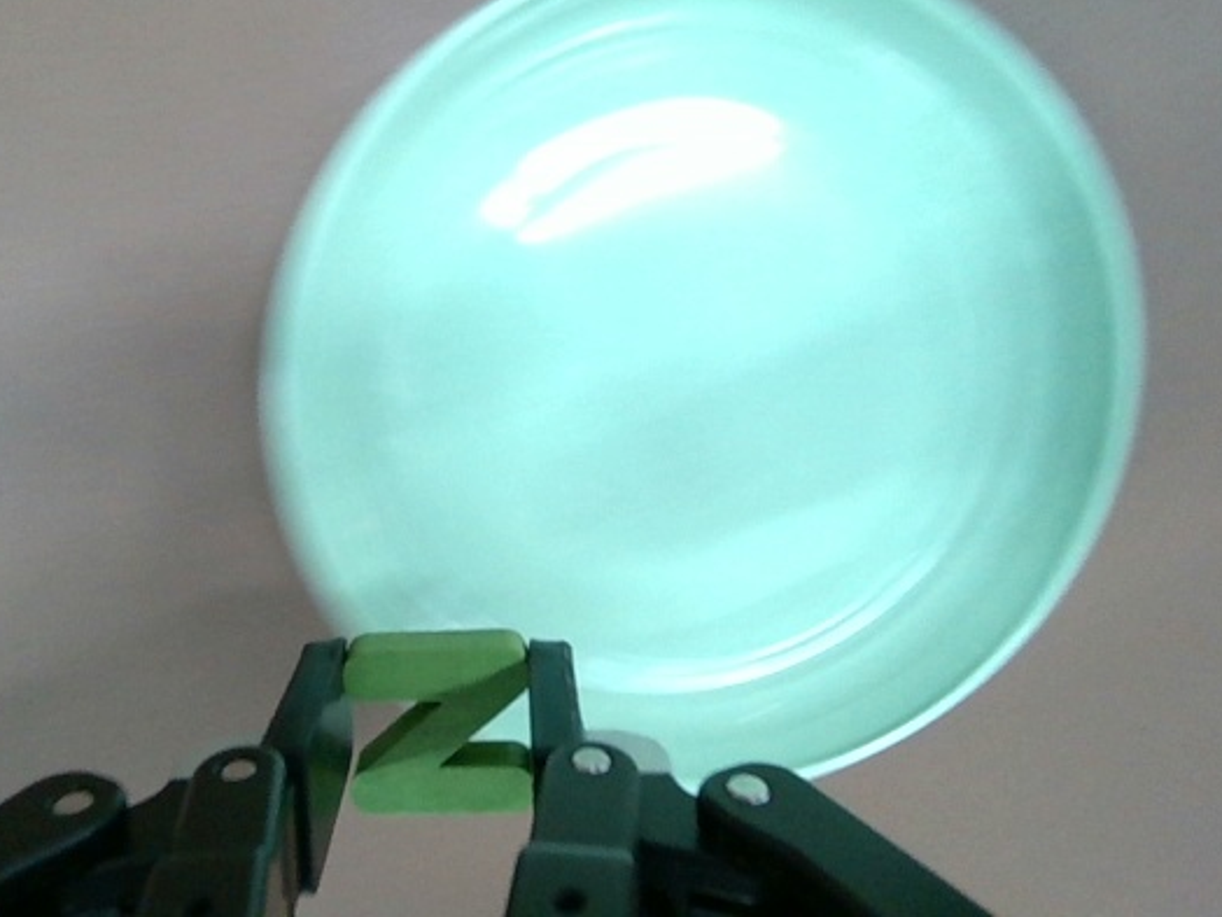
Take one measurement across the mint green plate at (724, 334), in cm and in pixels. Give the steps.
Actual span ≈ 20.4 cm
Edge pixels: (323, 172), (1107, 510)
Span in pixels = √((1107 - 323)² + (510 - 172)²) = 854 px
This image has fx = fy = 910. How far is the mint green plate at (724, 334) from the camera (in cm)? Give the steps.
Distance from the camera = focal length × actual span / span in pixels = 910 × 20.4 / 854 = 21.7 cm
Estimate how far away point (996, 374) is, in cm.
21.7
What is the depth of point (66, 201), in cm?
21.4
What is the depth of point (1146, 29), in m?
0.219
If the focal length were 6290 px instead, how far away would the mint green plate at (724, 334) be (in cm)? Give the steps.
Distance from the camera = focal length × actual span / span in pixels = 6290 × 20.4 / 854 = 150.3 cm
